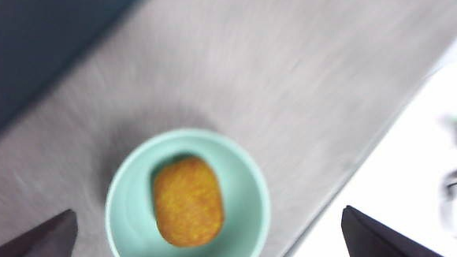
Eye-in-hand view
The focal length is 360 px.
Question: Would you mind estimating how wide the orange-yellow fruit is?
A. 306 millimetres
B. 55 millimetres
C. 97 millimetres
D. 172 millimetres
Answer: B. 55 millimetres

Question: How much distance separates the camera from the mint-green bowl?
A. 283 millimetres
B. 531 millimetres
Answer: A. 283 millimetres

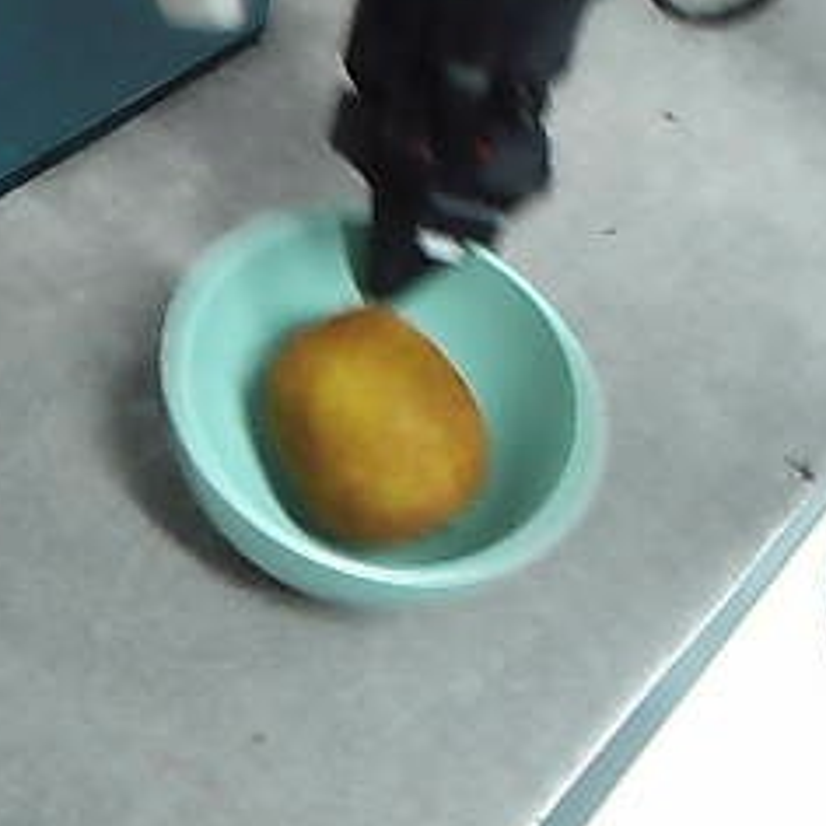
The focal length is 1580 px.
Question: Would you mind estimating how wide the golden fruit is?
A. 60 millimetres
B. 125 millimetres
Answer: A. 60 millimetres

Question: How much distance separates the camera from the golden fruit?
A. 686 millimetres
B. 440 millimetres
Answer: B. 440 millimetres

